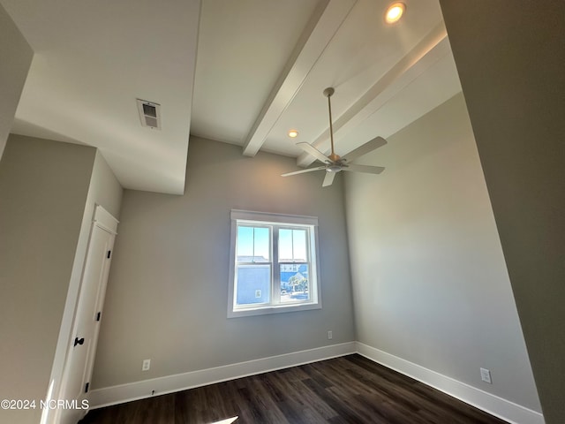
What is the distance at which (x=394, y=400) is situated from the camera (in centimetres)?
262

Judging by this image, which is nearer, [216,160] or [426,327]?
[426,327]

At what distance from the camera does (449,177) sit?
2885 millimetres

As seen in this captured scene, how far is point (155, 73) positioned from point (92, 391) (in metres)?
3.33

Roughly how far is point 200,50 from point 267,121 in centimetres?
104

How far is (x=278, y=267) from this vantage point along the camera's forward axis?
12.8ft

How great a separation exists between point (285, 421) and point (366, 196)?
3319mm

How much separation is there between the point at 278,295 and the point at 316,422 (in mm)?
1696

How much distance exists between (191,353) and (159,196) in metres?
2.14

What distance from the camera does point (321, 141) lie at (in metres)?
3.70

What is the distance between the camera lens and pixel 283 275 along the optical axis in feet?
12.9

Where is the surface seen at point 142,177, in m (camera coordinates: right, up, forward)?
(-1.65, 0.41, 2.75)

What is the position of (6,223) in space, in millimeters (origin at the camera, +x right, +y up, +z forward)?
(-1999, -86, 1689)

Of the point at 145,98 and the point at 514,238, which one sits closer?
the point at 514,238

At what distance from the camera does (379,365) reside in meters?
3.54

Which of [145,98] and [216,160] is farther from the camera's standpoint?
[216,160]

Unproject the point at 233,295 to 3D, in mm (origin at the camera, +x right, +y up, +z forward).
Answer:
(-718, -1222, 3416)

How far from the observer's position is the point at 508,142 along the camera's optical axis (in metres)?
0.68

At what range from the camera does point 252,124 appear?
11.0 feet

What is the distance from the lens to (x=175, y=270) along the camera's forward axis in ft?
10.3

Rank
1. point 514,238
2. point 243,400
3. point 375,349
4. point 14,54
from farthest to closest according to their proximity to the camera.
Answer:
point 375,349 > point 243,400 > point 14,54 > point 514,238

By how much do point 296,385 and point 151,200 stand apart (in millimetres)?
3094

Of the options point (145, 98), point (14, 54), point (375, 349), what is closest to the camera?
point (14, 54)
